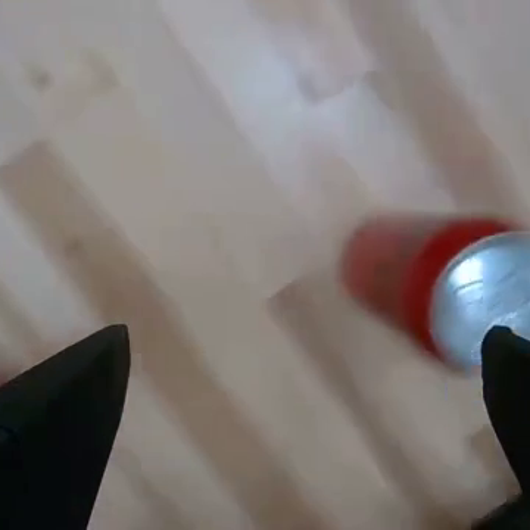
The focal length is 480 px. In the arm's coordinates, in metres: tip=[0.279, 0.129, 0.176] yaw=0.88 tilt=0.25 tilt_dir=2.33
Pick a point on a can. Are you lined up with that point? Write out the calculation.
Can: pixel (454, 277)
Spot straight below the gripper: (273, 265)
Gap right in the image ≈ 0.058 m
Gap up in the image ≈ 0.008 m, after correcting for the viewing angle (in raw pixels, the point is below the landing spot)
Image right, in the arm's axes = (cos(yaw), sin(yaw)) = (cos(0.88), sin(0.88)) = (0.637, 0.771)
Image up, in the arm's axes = (-sin(yaw), cos(yaw)) = (-0.771, 0.637)
Move = gap right · image right + gap up · image up = 0.058 · (0.637, 0.771) + 0.008 · (-0.771, 0.637) = (0.031, 0.050) m
New position = tip + move = (0.279, 0.129) + (0.031, 0.050) = (0.310, 0.179) m
Distance to move = √(0.031² + 0.050²) = 0.059 m
Lined up (within 0.02 m)? 0.059 ≥ 0.02, so no
